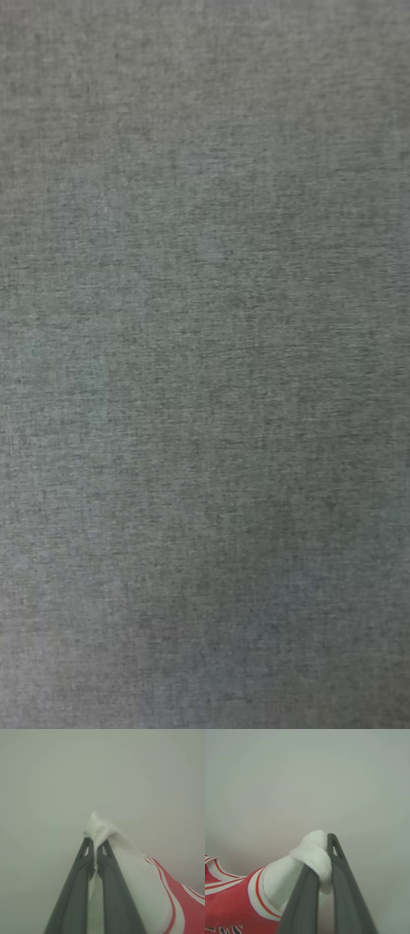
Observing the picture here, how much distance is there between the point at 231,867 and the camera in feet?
1.263

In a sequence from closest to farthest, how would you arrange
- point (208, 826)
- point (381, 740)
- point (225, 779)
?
point (381, 740)
point (225, 779)
point (208, 826)

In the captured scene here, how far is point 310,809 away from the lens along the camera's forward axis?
255mm

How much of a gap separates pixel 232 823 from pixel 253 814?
0.063 meters

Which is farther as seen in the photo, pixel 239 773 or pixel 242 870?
pixel 242 870

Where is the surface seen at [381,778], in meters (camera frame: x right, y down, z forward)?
(0.114, -0.082, 0.201)

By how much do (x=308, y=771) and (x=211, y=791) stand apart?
0.691 feet

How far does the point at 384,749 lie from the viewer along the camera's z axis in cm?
18.5

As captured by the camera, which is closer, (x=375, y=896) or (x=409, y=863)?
(x=409, y=863)

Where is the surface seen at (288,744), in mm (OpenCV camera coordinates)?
(-30, -140, 223)

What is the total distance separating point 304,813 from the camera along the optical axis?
0.858 feet

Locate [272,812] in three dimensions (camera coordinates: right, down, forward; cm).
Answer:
(-6.7, -3.7, 28.0)

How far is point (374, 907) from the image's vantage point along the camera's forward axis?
1.014 feet

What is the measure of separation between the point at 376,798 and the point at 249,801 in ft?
0.774

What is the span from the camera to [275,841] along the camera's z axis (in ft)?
1.006

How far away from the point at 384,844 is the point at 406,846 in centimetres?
3.9

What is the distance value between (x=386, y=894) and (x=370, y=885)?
4.3 cm

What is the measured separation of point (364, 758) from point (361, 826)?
0.362ft

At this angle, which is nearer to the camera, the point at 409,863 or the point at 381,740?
the point at 381,740

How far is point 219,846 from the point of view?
0.364m

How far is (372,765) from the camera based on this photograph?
0.648 feet

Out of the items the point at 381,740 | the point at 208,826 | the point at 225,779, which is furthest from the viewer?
the point at 208,826

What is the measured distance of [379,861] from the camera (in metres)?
0.257
